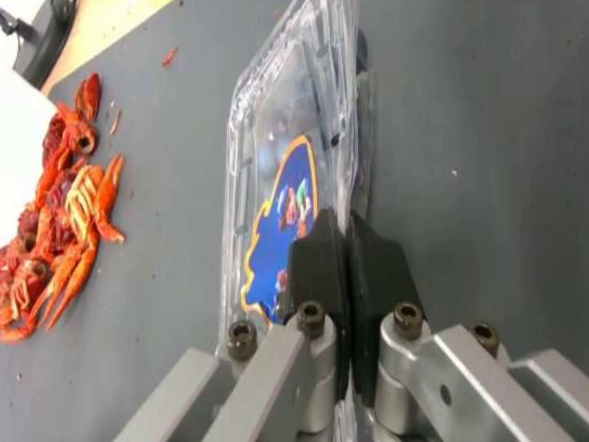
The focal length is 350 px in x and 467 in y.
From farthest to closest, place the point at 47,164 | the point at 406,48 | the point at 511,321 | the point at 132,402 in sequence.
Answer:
the point at 47,164, the point at 132,402, the point at 406,48, the point at 511,321

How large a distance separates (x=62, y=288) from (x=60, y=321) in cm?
2.7

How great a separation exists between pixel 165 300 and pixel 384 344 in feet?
0.670

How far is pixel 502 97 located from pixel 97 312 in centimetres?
32.2

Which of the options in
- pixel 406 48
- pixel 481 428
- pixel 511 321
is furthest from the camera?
pixel 406 48

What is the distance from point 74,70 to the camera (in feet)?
1.703

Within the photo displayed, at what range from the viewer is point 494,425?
0.209 ft

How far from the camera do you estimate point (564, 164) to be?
130mm

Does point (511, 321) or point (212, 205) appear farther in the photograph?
point (212, 205)

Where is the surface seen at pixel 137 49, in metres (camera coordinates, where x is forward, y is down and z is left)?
(0.413, -0.151, 0.183)

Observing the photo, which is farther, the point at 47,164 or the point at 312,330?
the point at 47,164

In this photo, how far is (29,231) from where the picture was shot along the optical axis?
39.9 cm

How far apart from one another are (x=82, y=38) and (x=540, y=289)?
635 millimetres

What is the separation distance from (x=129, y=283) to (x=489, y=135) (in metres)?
0.270

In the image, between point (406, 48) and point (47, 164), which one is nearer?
point (406, 48)

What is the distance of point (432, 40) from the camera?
18.1cm

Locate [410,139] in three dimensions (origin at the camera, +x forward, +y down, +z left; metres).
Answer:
(0.173, -0.031, -0.058)

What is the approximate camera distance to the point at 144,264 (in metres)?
0.285

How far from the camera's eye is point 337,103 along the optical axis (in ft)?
0.484

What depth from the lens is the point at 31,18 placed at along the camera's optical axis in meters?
0.680

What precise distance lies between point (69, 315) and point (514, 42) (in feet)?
1.260

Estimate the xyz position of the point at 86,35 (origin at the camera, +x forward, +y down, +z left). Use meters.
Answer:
(0.540, -0.213, 0.317)

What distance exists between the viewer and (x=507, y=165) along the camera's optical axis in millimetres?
143
